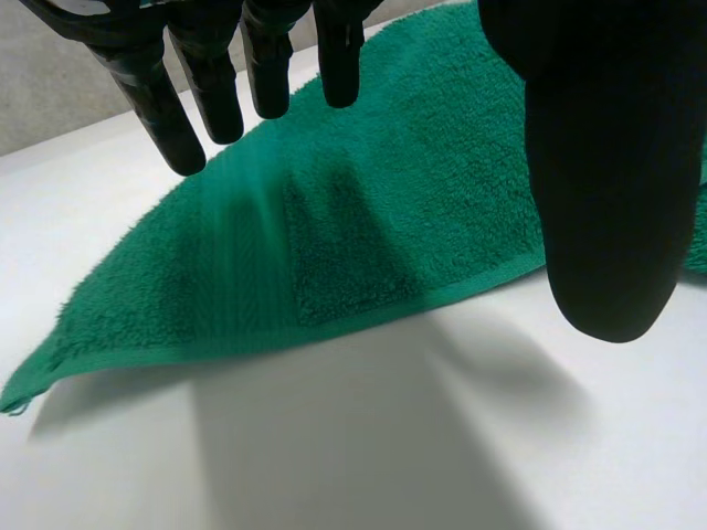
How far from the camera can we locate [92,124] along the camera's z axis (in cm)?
62.3

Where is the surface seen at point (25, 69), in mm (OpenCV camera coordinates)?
(-435, -265, 569)

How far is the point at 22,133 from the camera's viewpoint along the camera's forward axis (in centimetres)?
60.3

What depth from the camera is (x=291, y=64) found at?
0.627 m

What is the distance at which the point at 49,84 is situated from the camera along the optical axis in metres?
0.586

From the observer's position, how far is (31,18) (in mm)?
547

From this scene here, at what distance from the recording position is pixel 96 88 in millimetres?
607

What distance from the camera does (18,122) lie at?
59.5cm

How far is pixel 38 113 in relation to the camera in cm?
59.7

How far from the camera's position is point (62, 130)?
615mm
